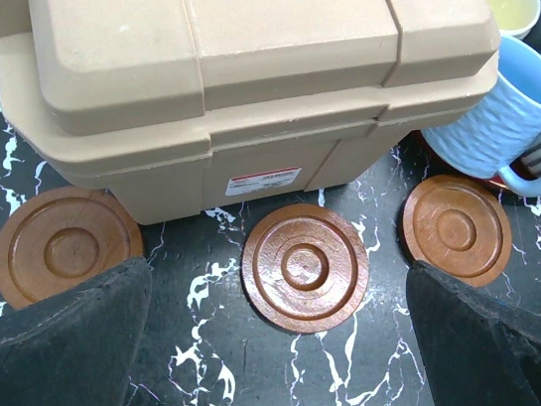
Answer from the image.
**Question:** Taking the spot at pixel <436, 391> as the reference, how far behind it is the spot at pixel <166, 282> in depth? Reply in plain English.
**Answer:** About 23.0 centimetres.

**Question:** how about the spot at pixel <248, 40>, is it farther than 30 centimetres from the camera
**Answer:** No.

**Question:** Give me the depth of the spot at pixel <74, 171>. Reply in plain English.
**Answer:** The spot at pixel <74, 171> sits about 18.9 centimetres away.

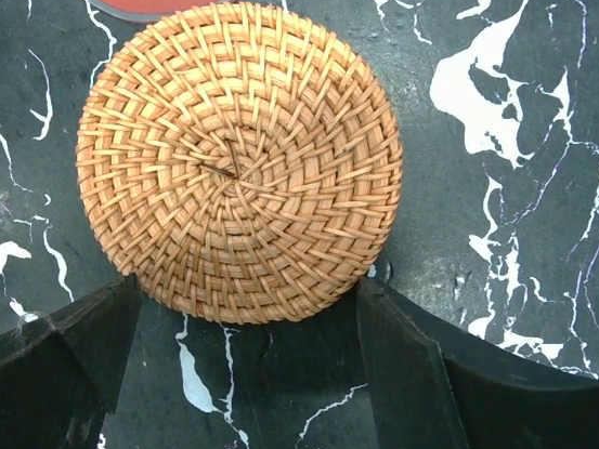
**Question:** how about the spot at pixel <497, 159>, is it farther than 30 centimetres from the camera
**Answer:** No.

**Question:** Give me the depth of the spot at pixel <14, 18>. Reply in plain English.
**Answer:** The spot at pixel <14, 18> sits about 13.9 centimetres away.

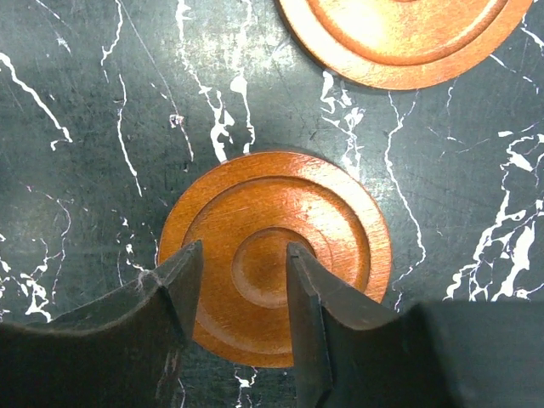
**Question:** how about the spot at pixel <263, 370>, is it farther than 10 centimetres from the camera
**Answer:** Yes.

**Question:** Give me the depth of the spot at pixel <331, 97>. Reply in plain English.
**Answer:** The spot at pixel <331, 97> sits about 16.5 centimetres away.

